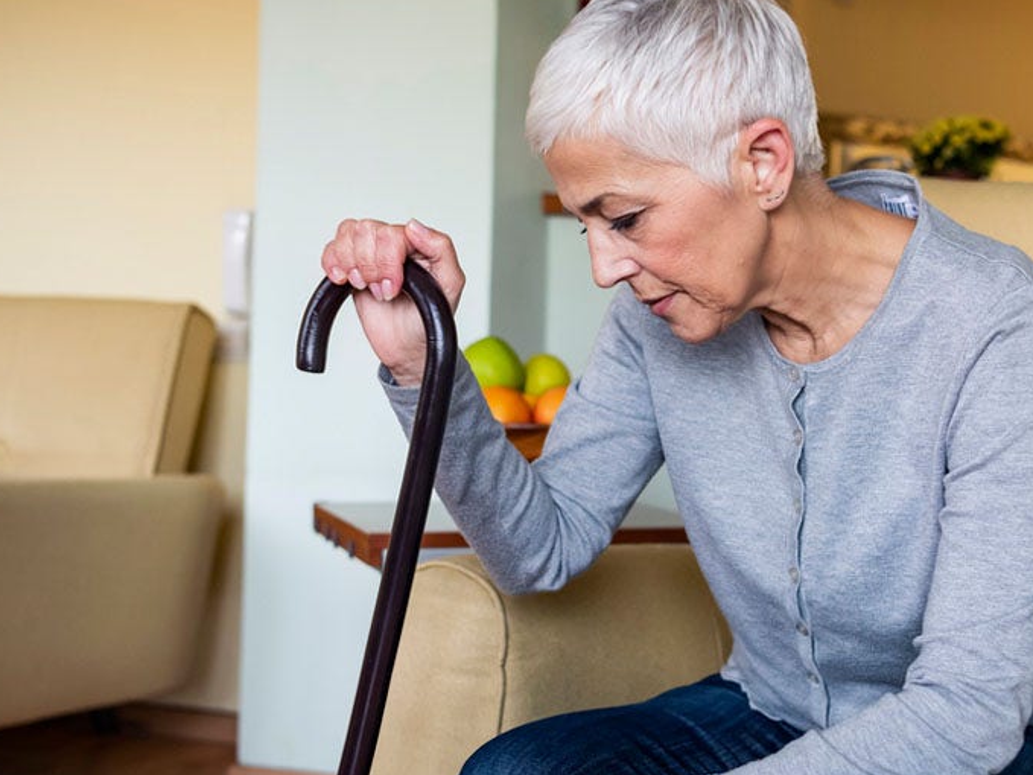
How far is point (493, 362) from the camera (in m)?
2.049
